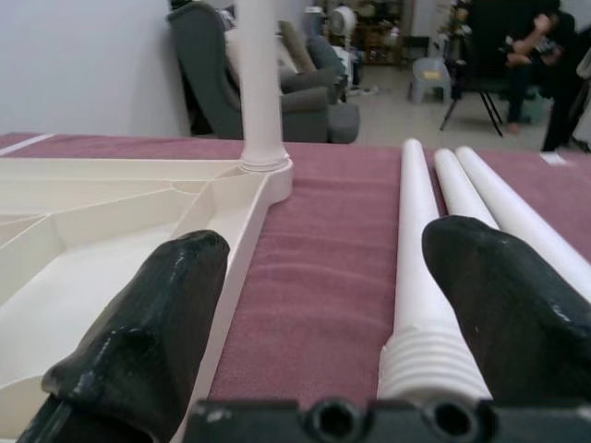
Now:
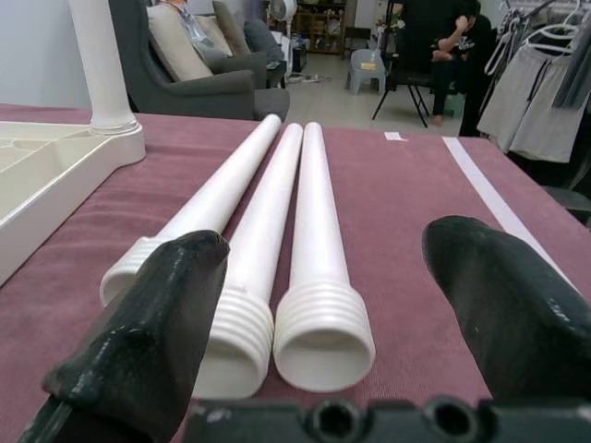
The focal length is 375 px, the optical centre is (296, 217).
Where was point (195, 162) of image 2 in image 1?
[348, 198]
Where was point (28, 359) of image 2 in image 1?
out of view
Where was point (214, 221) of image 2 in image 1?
hidden
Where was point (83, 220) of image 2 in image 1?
[264, 274]
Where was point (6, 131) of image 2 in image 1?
[160, 172]
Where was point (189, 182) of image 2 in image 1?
[354, 222]
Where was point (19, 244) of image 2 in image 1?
[229, 314]
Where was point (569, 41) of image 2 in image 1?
out of view
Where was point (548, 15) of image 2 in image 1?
out of view
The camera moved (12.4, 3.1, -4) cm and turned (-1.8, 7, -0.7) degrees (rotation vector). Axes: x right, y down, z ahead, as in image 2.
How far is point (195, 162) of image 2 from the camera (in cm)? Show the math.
Match in image 1: (348, 198)
Lens distortion: small
Corrected for the turn = (348, 198) rotated by (1.8, -7, 0.7) degrees = (302, 187)
Disparity in x = 302 - 195 = 107 px
Pixels from centre = 302 - 296 = 6 px
Depth = (focal length · move right - pixels from centre · move ahead) / disparity = (375 · 12.4 - 6 · (-4)) / 107 = (4650 - (-24)) / 107 = 4674 / 107 = 43.7 cm
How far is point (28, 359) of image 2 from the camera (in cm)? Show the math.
Match in image 1: out of view, so can't triangulate
Depth by eye ≈ 19.3 cm
